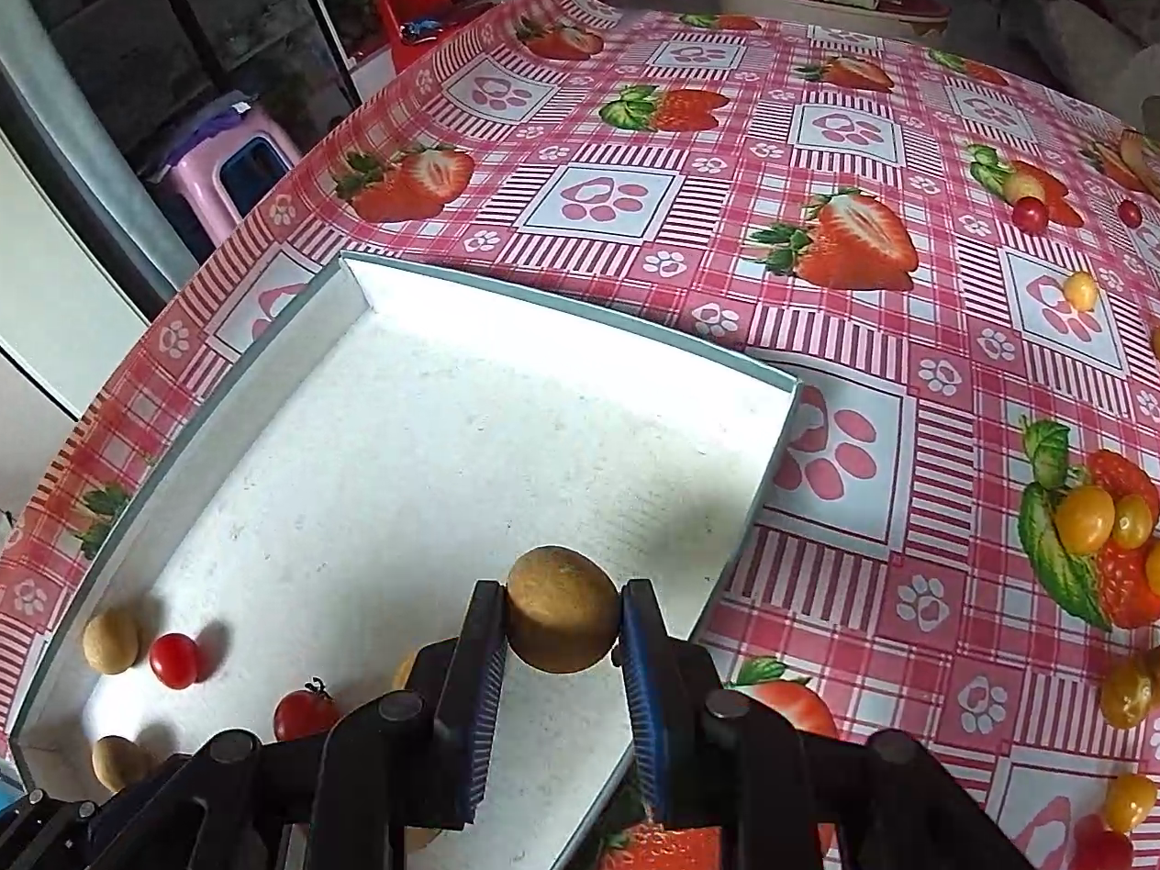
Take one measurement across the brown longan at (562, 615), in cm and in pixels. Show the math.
Real size ≈ 2.7 cm
Endpoints: (560, 546), (565, 674)
Size in the image = sqrt((565 - 560)^2 + (674 - 546)^2) = 128 px
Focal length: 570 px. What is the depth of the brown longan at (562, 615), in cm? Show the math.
Distance from the camera = focal length * real size / size in the image = 570 * 2.7 / 128 = 12.0 cm
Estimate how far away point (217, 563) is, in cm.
19.8
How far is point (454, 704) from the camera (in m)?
0.08
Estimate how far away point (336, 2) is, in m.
1.38
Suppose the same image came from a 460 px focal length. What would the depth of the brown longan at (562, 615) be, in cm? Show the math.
Distance from the camera = focal length * real size / size in the image = 460 * 2.7 / 128 = 9.7 cm
